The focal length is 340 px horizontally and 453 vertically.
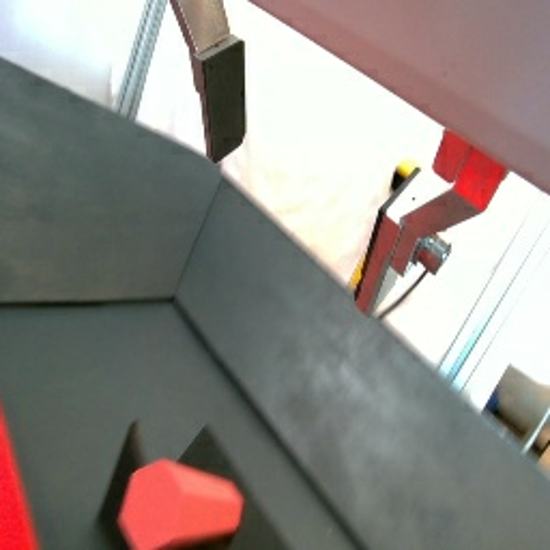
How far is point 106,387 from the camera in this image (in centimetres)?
35.1

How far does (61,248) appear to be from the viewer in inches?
15.73

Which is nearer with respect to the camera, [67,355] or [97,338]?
[67,355]

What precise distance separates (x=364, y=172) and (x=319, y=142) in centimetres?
10.0

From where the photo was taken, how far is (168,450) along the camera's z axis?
0.338 meters

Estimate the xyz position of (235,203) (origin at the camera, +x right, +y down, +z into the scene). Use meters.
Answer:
(-0.062, -0.104, 0.627)

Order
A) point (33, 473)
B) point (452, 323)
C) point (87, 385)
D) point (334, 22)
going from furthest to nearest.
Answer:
point (452, 323)
point (87, 385)
point (33, 473)
point (334, 22)

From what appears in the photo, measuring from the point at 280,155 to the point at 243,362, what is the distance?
0.350 metres

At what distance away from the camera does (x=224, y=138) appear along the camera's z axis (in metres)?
0.153

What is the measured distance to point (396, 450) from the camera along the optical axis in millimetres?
416

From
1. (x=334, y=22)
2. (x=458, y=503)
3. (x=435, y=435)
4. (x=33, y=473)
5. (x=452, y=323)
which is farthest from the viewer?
(x=452, y=323)

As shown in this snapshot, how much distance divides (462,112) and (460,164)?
2.8 centimetres

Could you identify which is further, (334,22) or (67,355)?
(67,355)

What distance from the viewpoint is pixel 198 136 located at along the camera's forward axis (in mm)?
826

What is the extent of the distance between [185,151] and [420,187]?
0.549 meters

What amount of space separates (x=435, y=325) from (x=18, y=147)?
1.975 ft

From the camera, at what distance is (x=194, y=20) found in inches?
5.09

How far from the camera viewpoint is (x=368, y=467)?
0.408 m

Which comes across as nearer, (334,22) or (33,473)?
(334,22)

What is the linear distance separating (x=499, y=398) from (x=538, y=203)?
238.7 cm

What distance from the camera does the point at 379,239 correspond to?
105mm

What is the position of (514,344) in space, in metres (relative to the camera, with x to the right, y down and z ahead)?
(0.357, 0.074, 0.483)

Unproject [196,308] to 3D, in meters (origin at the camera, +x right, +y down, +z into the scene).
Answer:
(-0.112, 0.036, 0.524)
